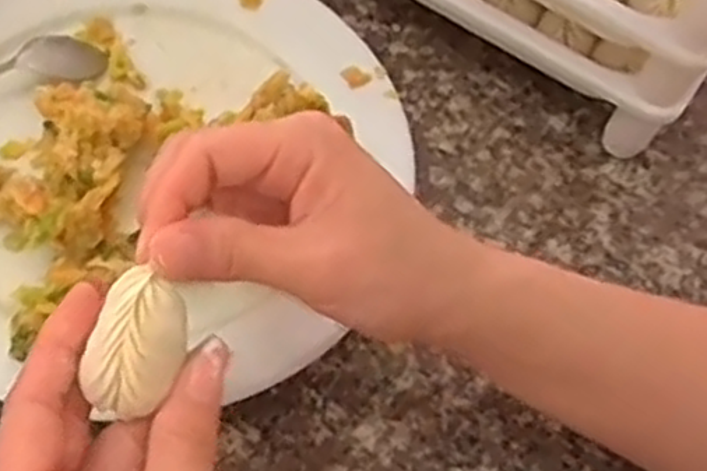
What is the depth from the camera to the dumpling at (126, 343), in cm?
28.4
